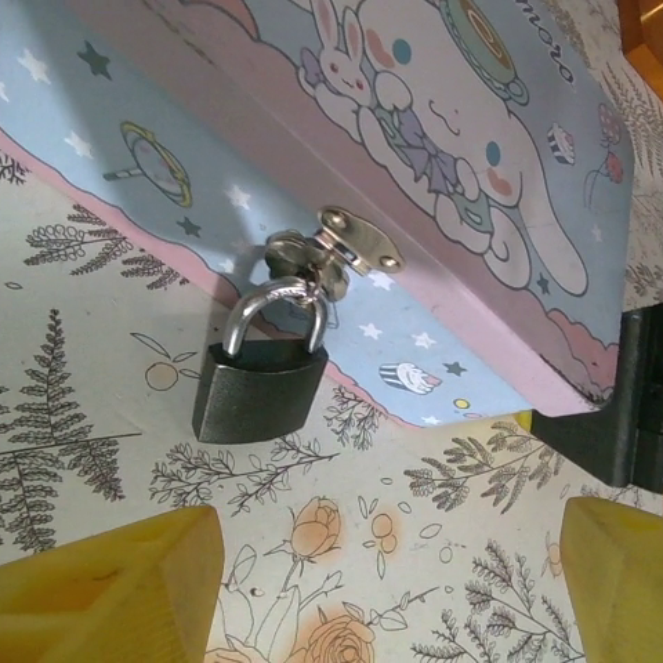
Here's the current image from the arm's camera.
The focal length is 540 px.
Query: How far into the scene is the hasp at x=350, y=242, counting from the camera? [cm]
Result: 11.7 cm, roughly.
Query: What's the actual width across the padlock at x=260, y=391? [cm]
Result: About 3.1 cm across.
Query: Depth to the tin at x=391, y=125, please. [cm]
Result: The camera is 11.6 cm from the tin at x=391, y=125.
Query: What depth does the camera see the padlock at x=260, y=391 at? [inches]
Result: The camera is 5.4 in from the padlock at x=260, y=391.
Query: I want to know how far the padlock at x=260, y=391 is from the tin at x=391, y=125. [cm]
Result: ~7.1 cm
